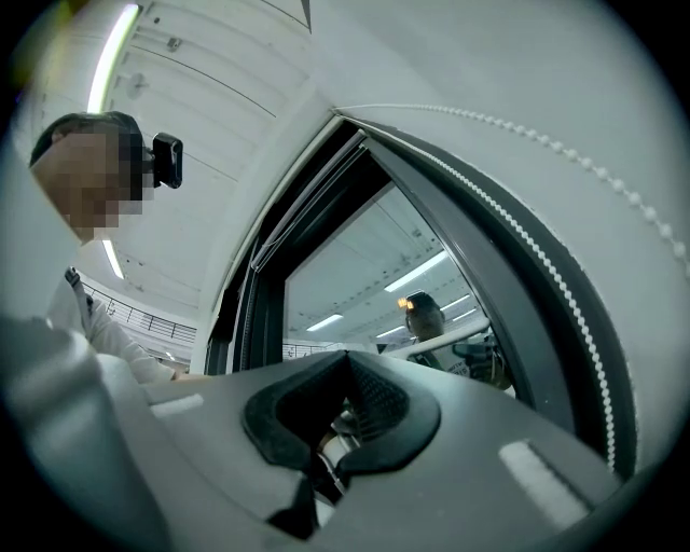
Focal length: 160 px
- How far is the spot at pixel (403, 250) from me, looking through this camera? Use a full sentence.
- The depth of the spot at pixel (403, 250) is 8 ft.
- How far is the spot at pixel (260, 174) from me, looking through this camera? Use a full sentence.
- The depth of the spot at pixel (260, 174) is 3 ft.
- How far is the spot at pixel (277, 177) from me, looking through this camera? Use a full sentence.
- The depth of the spot at pixel (277, 177) is 4 ft.
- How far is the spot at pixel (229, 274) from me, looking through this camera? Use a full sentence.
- The depth of the spot at pixel (229, 274) is 6 ft.
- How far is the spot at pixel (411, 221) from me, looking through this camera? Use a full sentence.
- The depth of the spot at pixel (411, 221) is 6 ft.
